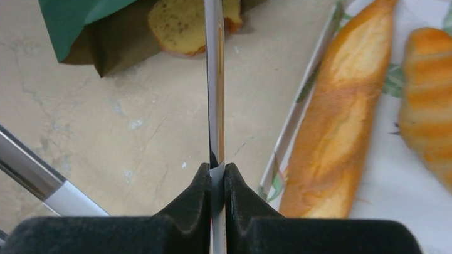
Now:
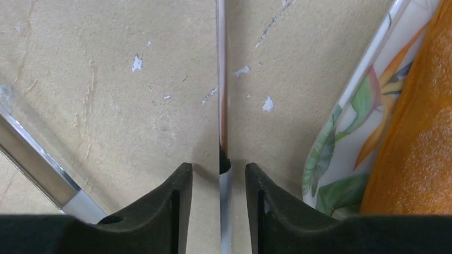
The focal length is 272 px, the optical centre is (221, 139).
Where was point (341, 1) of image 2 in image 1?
[264, 142]
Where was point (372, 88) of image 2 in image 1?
[280, 178]
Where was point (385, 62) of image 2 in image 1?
[284, 167]
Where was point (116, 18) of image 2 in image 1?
[178, 146]
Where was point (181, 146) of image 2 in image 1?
hidden
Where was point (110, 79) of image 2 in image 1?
[172, 170]
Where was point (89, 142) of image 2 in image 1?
[160, 198]
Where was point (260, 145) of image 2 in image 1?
hidden
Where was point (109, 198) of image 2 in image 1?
hidden
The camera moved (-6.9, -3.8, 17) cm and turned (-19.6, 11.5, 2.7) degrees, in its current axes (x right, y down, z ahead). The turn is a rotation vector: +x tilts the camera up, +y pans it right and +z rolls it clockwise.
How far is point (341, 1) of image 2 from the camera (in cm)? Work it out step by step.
Same point in image 1: (264, 142)
Lens distortion: small
Corrected for the turn = (264, 142) rotated by (19.6, -11.5, -2.7) degrees = (207, 45)
Parallax in x = 207 − 341 = -134 px
Pixels from centre = 207 − 221 = -14 px
Depth = (focal length × move right − pixels from centre × move ahead) ÷ parallax = (272 × (-6.9) − (-14) × 17) ÷ (-134) = (-1876.8 − (-238)) ÷ (-134) = -1638.8 ÷ (-134) = 12.2 cm
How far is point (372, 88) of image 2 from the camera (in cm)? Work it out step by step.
Same point in image 1: (280, 178)
Lens distortion: small
Corrected for the turn = (280, 178) rotated by (19.6, -11.5, -2.7) degrees = (224, 82)
Parallax in x = 224 − 372 = -148 px
Pixels from centre = 224 − 221 = 3 px
Depth = (focal length × move right − pixels from centre × move ahead) ÷ parallax = (272 × (-6.9) − 3 × 17) ÷ (-148) = (-1876.8 − 51) ÷ (-148) = -1927.8 ÷ (-148) = 13.0 cm
